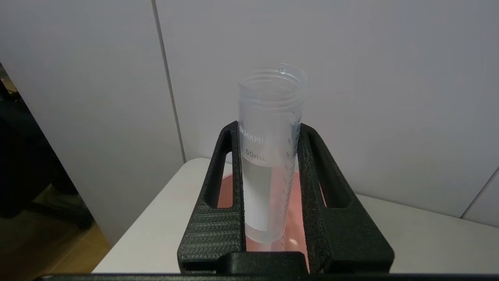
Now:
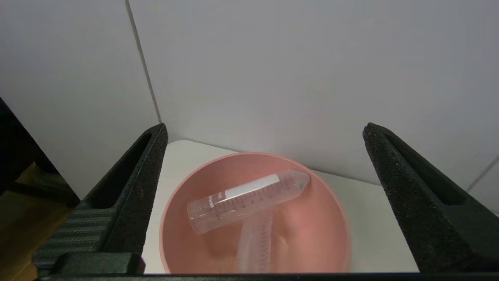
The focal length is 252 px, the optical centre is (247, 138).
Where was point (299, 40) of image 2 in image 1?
[309, 67]
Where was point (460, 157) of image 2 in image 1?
[460, 171]
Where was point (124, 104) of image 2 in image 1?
[150, 124]
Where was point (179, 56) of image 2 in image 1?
[203, 81]
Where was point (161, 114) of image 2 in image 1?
[184, 133]
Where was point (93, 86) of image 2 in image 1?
[123, 108]
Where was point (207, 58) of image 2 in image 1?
[228, 83]
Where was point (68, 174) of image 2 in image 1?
[87, 192]
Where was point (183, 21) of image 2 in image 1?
[209, 52]
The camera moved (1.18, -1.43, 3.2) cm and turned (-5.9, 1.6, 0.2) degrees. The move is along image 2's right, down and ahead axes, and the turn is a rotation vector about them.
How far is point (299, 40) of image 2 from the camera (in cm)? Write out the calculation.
In image 1: (309, 67)
Lens distortion: small
Without the rotation = (309, 67) rotated by (5.9, -1.6, -0.2) degrees = (303, 38)
Parallax in x = 303 - 299 = 4 px, too small to triangulate
Depth by eye: about 23.8 cm
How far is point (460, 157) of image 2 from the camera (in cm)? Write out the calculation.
In image 1: (460, 171)
Lens distortion: small
Without the rotation = (460, 171) rotated by (5.9, -1.6, -0.2) degrees = (447, 144)
Parallax in x = 447 - 460 = -13 px
Pixels from centre = 447 - 247 = 200 px
Depth = (focal length * move right - pixels from centre * move ahead) / parallax = (252 * 1.18 - 200 * 3.2) / (-13) = (297.36 - 640) / (-13) = -342.64 / (-13) = 26.4 cm
